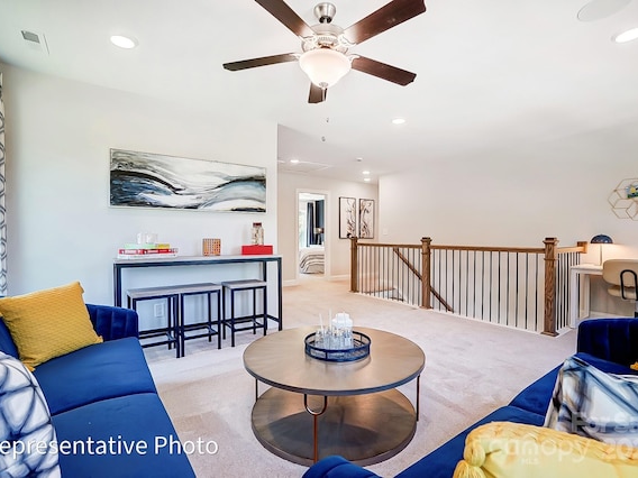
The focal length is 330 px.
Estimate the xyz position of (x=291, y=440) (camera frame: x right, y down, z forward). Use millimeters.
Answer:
(-143, 1062, 1751)

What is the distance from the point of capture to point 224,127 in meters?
3.77

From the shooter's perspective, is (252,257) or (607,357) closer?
(607,357)

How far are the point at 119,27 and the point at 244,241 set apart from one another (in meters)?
2.28

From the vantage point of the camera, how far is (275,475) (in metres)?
1.54

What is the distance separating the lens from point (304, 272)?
8960 mm

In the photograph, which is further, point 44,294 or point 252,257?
point 252,257

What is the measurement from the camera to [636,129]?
3900 millimetres

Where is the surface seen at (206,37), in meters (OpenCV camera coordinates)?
(-0.77, -1.38, 2.29)

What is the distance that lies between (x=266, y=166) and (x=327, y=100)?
1.13m

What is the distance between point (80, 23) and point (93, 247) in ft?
6.01

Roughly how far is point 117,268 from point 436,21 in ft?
10.00

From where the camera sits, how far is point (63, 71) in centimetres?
285

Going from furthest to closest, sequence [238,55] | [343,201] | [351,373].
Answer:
[343,201]
[238,55]
[351,373]

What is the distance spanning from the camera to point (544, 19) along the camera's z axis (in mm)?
2000

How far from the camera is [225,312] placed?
368cm

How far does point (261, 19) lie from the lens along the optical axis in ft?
6.81

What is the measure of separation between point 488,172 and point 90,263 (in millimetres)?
5661

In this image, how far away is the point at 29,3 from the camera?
2.01 m

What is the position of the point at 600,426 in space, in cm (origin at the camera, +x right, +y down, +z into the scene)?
(51, 34, 59)

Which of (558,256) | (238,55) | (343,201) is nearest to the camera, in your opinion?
(238,55)

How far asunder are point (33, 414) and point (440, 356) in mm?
2869

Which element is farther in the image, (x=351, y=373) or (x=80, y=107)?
(x=80, y=107)
